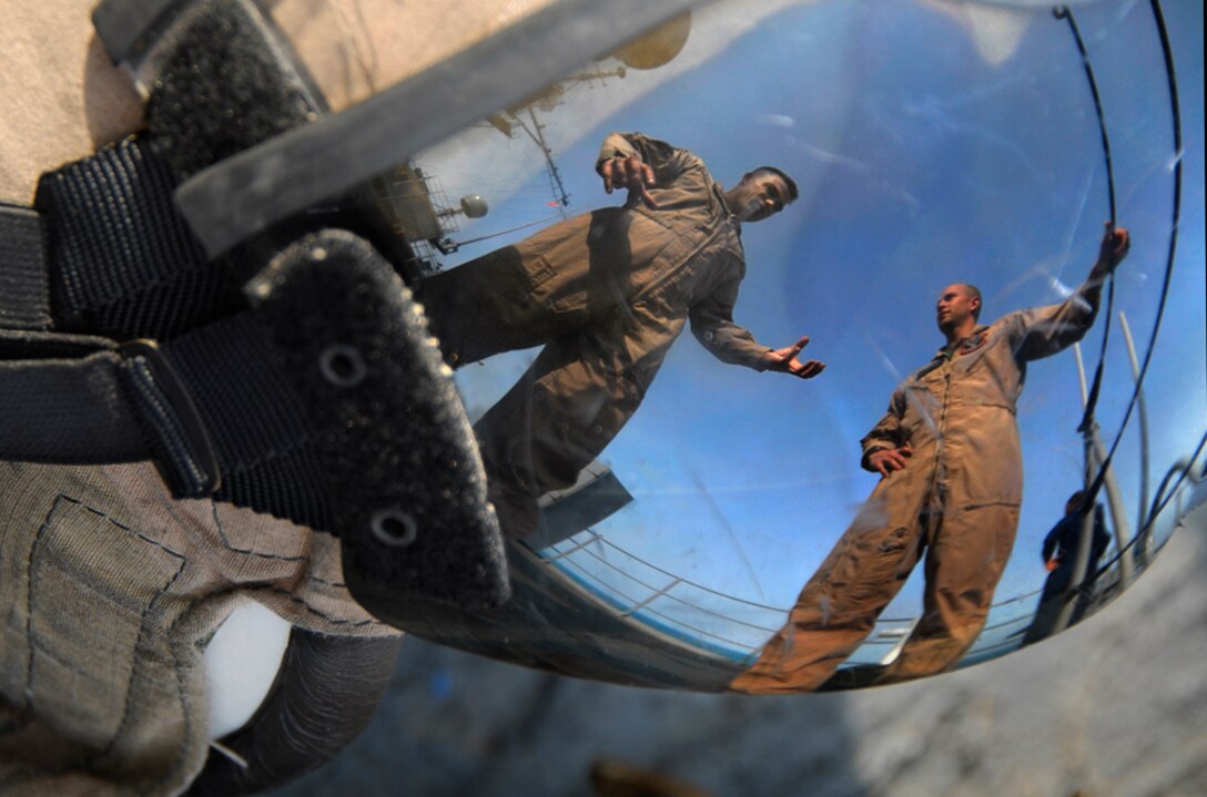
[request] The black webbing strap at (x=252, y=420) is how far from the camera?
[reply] 0.255 m
